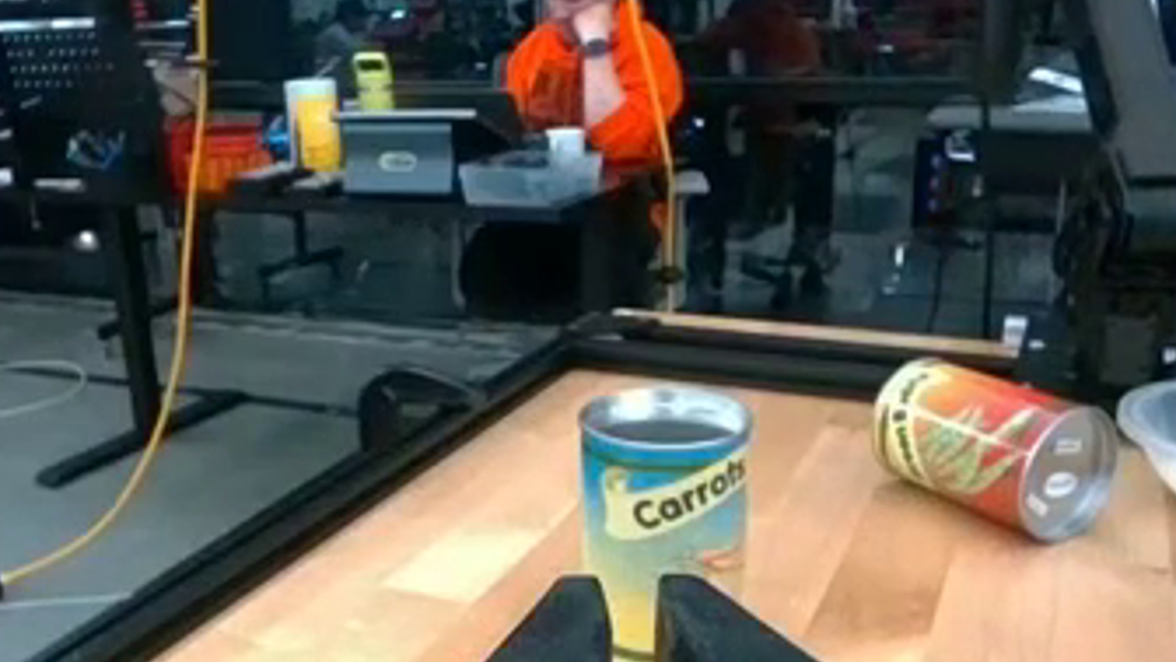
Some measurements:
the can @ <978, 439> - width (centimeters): 6.5
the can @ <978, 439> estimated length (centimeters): 11.8
